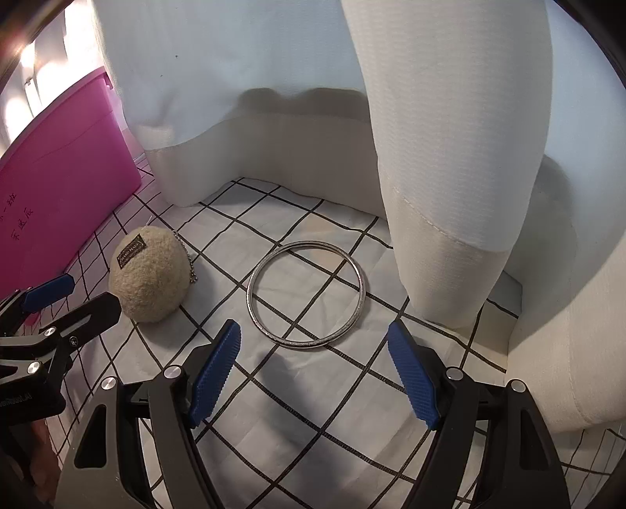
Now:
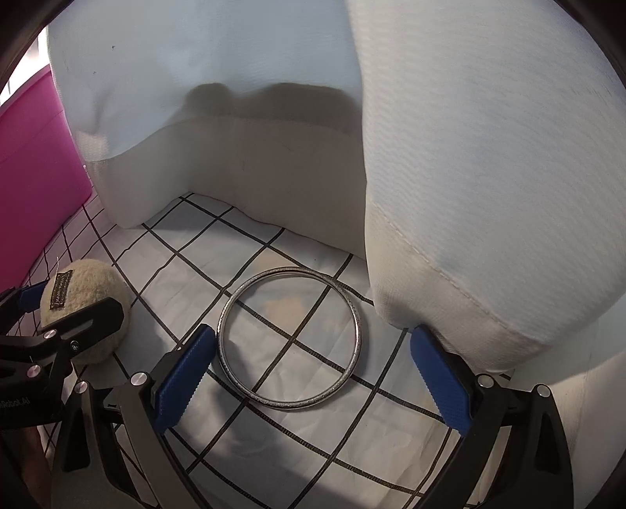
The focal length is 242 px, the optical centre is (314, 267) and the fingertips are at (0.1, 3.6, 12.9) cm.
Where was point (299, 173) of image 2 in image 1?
[332, 157]
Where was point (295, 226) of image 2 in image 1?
[332, 198]
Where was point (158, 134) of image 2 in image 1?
[217, 127]
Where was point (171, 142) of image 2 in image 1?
[227, 133]
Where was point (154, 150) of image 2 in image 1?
[213, 139]
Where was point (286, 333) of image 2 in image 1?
[328, 271]
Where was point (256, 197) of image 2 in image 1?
[300, 177]
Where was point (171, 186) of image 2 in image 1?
[226, 170]
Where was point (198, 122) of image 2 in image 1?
[249, 118]
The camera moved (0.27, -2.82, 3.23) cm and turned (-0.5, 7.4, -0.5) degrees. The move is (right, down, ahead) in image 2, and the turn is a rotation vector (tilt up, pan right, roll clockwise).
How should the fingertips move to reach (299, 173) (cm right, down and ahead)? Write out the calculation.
Match in image 1: (332, 157)
Lens distortion: too large to triangulate
Estimated depth ≈ 11.9 cm
Right of the camera ≈ -0.8 cm
Down from the camera ≈ -4.9 cm
Offset = (right, down, depth) - fingertips = (-0.8, -4.9, 11.9) - (0.1, 3.6, 12.9) = (-0.9, -8.5, -1.0) cm
Would closing now pinch that exact spot? no
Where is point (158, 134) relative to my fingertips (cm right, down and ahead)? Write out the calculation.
Match in image 1: (217, 127)
Lens distortion: too large to triangulate
Estimated depth ≈ 11.3 cm
Right of the camera ≈ -10.0 cm
Down from the camera ≈ -8.5 cm
Offset = (right, down, depth) - fingertips = (-10.0, -8.5, 11.3) - (0.1, 3.6, 12.9) = (-10.1, -12.1, -1.6) cm
Would closing now pinch that exact spot? no
